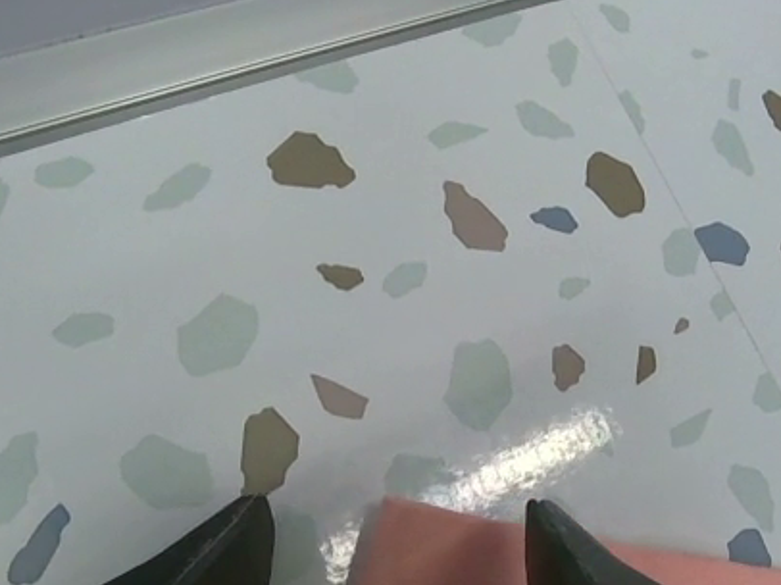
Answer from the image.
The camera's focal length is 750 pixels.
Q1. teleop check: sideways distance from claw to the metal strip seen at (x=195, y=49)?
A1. 1.9 inches to the left

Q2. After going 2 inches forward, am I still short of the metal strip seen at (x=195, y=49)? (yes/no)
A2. Yes

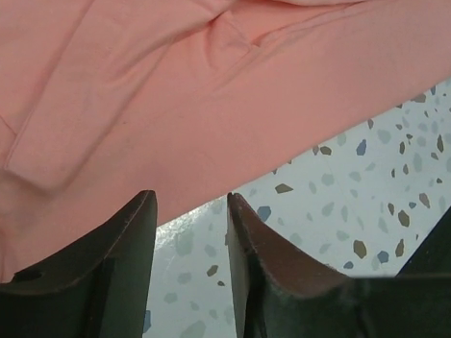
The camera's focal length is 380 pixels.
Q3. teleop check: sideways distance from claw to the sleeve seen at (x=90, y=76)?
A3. 2.9 inches to the left

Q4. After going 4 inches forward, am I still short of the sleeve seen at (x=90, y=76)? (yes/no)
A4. Yes

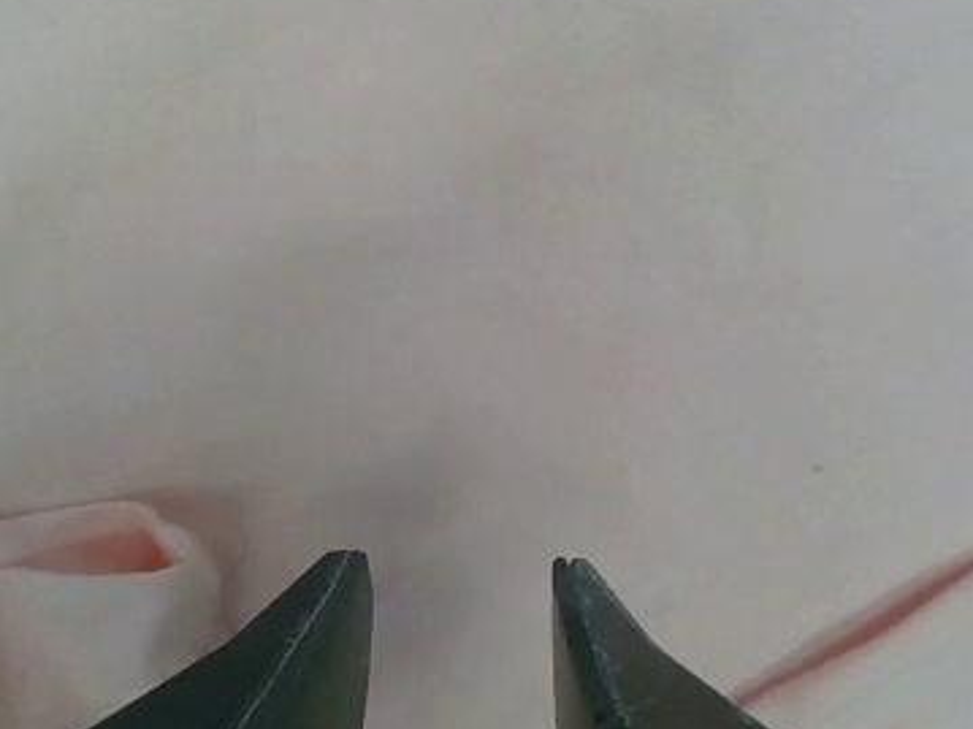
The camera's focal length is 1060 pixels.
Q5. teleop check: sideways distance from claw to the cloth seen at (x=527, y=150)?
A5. 0.4 inches to the right

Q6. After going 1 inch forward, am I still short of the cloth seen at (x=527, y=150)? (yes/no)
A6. Yes

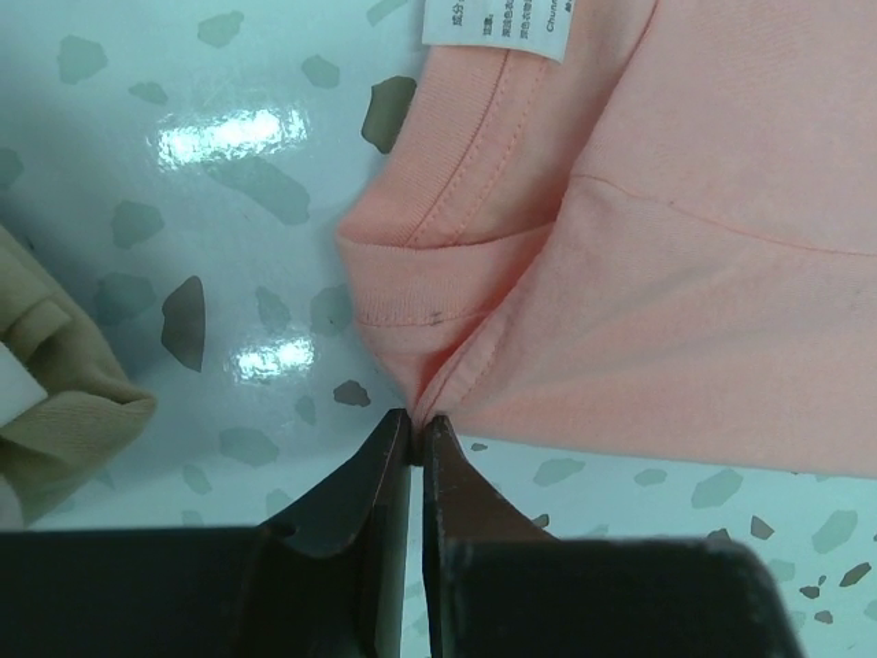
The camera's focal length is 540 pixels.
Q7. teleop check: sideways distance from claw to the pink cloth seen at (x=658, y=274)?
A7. 2.7 inches to the right

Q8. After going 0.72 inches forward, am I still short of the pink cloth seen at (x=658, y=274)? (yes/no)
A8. Yes

